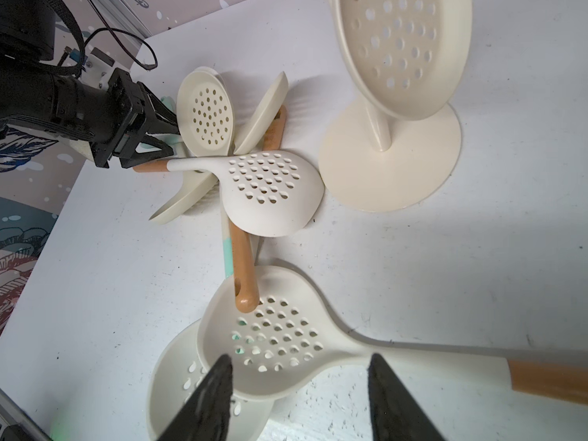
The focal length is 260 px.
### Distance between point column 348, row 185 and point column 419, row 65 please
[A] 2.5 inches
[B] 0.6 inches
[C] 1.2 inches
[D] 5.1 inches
[D]

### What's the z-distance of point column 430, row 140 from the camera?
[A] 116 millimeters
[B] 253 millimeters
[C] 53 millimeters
[B]

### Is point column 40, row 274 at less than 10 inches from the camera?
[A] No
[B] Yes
[A]

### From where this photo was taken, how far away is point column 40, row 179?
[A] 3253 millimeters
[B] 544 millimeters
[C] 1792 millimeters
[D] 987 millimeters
[B]

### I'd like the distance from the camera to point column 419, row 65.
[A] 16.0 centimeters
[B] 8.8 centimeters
[A]

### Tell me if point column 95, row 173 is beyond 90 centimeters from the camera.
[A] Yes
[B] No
[B]

